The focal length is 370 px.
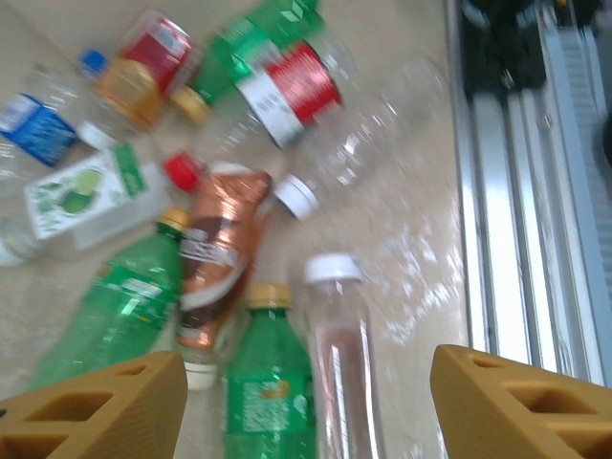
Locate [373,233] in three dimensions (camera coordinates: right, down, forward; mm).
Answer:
(59, 6, 311)

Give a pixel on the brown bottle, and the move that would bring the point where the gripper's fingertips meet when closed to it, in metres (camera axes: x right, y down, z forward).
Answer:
(216, 254), offset (-0.060, -0.015, 0.166)

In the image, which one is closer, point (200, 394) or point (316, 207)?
point (200, 394)

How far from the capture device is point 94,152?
13.75 inches

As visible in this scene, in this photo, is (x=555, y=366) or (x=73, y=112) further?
(x=73, y=112)

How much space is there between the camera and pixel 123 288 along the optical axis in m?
0.26

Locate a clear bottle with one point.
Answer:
(341,353)

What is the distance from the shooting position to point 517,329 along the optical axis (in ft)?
0.91

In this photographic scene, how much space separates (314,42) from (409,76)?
0.11 metres

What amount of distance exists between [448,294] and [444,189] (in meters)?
0.09

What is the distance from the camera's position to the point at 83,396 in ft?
0.23

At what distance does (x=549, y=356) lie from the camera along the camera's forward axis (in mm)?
271

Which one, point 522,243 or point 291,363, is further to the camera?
point 522,243

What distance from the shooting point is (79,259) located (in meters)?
0.33

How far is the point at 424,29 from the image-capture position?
0.38 m

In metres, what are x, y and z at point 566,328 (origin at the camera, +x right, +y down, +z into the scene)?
(0.197, 0.076, 0.275)

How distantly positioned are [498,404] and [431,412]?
0.23 metres

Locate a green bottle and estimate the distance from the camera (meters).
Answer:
(263, 388), 0.226 meters

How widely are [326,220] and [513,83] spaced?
21.3 centimetres

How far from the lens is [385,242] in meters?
0.31
